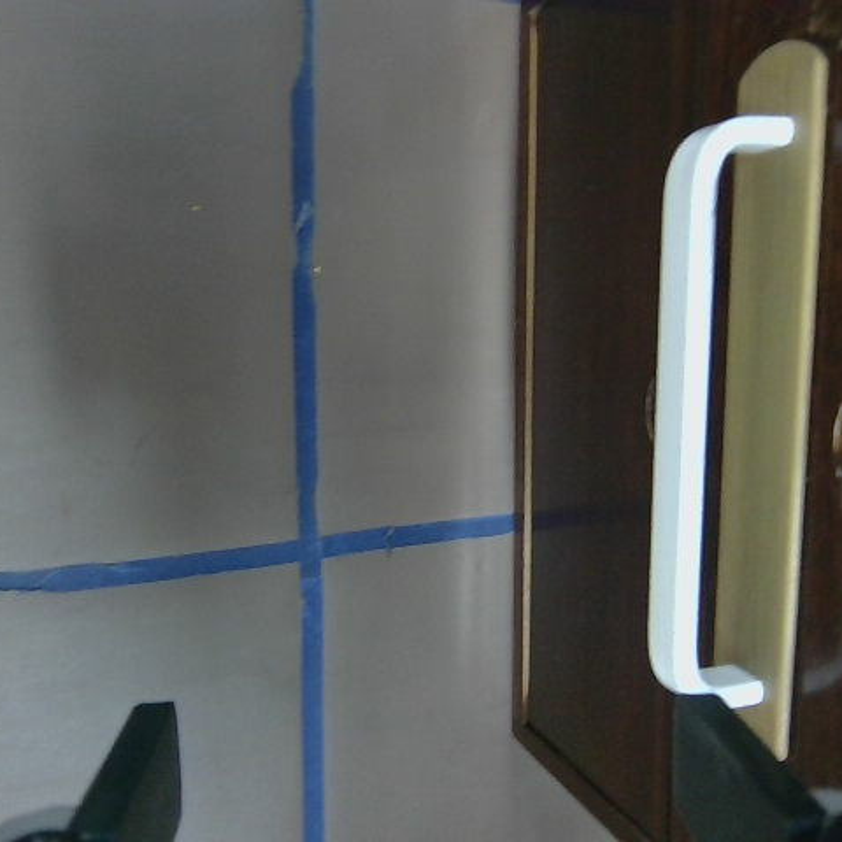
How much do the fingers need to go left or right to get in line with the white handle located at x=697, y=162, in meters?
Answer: 0.077 meters to the right
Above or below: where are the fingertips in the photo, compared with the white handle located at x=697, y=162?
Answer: below
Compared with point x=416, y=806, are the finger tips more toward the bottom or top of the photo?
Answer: top
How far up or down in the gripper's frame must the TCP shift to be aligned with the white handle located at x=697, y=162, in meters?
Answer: 0.120 meters up
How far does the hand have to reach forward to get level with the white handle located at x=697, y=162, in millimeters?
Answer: 69 millimeters
